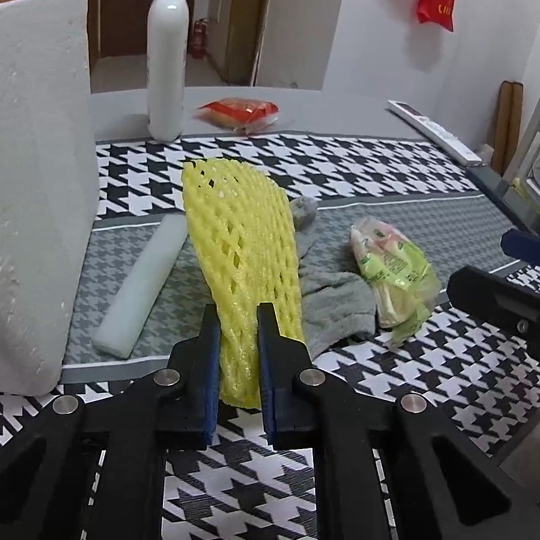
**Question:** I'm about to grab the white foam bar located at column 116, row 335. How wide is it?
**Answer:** 0.8 in

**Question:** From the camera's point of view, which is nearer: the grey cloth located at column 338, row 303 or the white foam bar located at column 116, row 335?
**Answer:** The white foam bar

